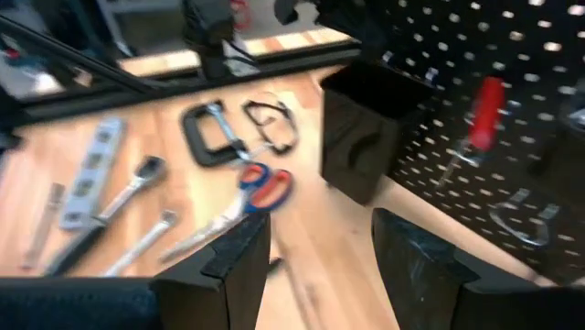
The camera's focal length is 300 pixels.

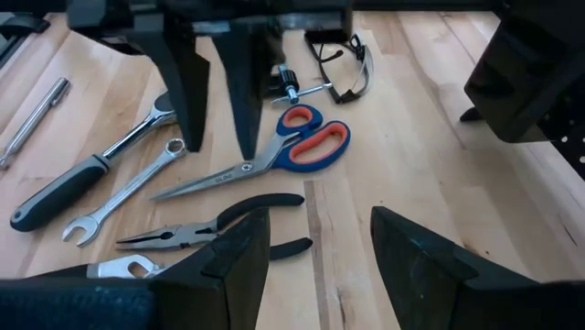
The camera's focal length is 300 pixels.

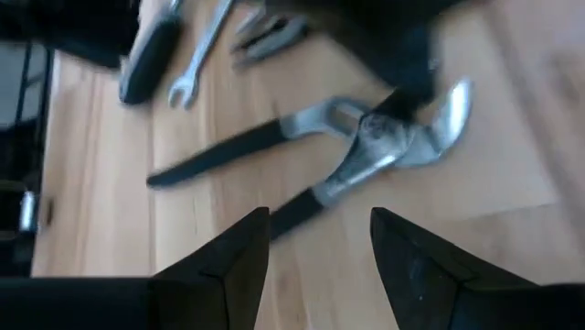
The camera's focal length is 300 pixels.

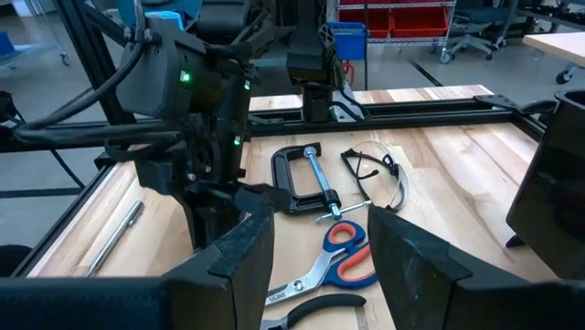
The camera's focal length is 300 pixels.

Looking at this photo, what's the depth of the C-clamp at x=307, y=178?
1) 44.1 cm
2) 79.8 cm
1
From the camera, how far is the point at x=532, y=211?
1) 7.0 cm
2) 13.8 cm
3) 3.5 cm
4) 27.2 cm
4
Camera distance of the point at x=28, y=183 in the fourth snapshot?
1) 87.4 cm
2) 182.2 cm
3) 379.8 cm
2
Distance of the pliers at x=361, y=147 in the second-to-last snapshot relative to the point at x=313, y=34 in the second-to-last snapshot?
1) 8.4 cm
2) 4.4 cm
1
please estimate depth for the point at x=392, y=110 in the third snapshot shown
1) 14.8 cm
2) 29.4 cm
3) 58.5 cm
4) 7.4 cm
1
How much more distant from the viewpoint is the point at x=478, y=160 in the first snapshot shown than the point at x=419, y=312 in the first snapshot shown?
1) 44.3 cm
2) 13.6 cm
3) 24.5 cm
3
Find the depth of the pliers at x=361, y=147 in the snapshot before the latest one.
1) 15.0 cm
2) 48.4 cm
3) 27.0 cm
1
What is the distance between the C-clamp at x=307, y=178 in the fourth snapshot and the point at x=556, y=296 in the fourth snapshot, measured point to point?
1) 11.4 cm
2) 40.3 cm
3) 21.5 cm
2
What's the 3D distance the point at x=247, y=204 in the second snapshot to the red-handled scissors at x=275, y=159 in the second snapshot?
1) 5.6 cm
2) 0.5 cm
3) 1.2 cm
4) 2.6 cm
1
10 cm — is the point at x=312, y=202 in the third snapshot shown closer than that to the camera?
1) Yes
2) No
2
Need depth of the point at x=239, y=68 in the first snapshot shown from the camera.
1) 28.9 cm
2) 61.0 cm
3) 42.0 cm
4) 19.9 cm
2
